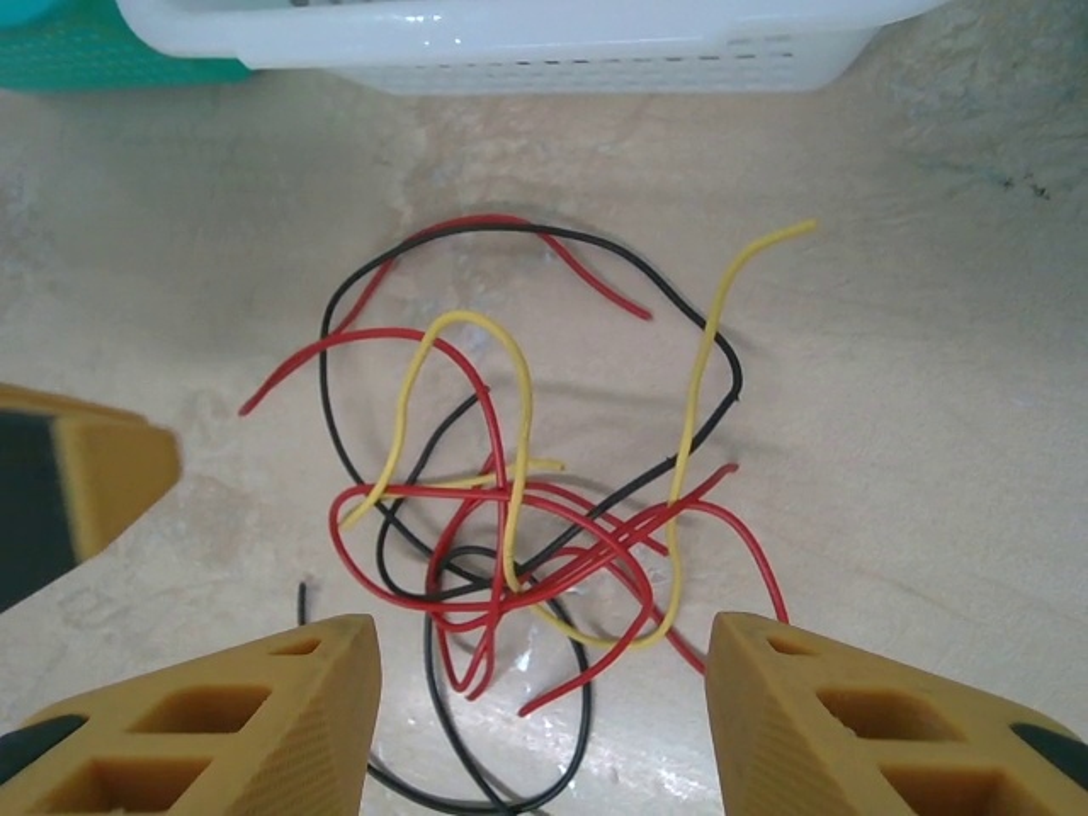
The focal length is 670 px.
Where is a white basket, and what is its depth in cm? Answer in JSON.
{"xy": [398, 46], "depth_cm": 17.8}
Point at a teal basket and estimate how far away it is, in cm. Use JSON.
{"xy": [73, 33], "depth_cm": 25.0}
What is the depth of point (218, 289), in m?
0.330
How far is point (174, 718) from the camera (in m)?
0.070
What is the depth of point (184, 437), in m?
0.330
